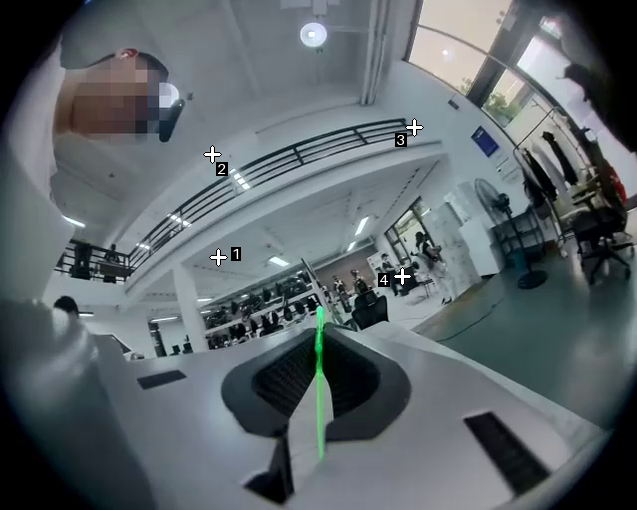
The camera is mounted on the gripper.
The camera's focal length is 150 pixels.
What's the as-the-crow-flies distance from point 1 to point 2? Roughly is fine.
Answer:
Roughly 2.5 metres
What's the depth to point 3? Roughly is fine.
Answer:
Roughly 2.4 metres
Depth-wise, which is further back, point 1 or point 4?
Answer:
Point 4
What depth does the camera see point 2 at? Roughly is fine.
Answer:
Roughly 2.8 metres
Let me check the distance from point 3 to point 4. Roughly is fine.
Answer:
Roughly 3.6 metres
